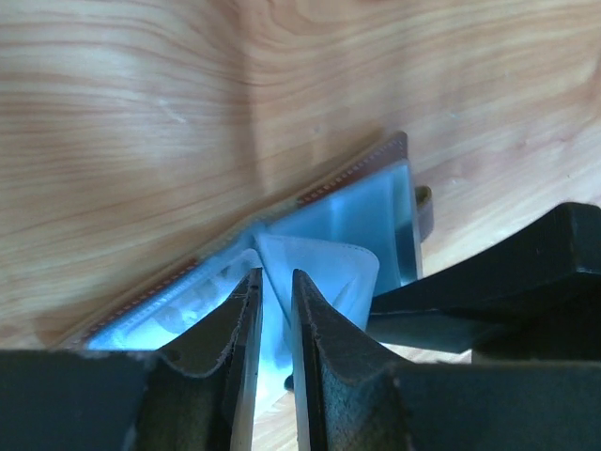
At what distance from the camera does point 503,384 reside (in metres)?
0.03

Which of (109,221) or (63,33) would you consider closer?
(63,33)

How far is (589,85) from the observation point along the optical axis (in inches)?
10.81

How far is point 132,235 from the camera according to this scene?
129 mm

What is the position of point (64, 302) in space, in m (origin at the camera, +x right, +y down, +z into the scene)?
(-0.075, 0.024, 0.124)

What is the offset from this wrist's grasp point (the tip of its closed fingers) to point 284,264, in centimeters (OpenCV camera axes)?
(0.3, -0.4, 0.4)

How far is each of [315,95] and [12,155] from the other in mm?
97

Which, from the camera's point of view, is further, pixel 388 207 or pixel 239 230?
pixel 388 207

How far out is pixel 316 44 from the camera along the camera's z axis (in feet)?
0.46

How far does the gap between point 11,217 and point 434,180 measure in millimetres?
185

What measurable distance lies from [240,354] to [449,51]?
0.16 metres

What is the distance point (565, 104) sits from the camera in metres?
0.27

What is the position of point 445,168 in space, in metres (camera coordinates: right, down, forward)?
(0.076, -0.030, 0.217)

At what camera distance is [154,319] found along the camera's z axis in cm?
13.6

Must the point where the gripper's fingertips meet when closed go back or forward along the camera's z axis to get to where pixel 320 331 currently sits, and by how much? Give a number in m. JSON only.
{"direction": "back", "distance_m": 0.060}

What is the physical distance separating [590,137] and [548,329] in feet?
0.82

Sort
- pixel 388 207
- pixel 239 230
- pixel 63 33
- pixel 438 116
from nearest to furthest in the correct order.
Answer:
pixel 63 33 < pixel 239 230 < pixel 388 207 < pixel 438 116

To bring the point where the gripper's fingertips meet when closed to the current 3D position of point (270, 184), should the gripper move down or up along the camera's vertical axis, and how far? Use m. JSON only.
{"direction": "up", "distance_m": 0.034}

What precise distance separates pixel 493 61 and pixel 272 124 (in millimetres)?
128

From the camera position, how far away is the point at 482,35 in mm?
189

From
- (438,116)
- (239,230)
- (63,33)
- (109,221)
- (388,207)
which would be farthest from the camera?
(438,116)

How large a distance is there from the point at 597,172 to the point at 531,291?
0.995ft

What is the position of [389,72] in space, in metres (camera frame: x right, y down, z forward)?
(0.035, -0.061, 0.165)

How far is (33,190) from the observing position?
106mm

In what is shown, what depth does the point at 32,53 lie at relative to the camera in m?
0.09

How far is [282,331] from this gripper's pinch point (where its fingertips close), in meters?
0.03

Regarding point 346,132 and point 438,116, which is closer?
point 346,132
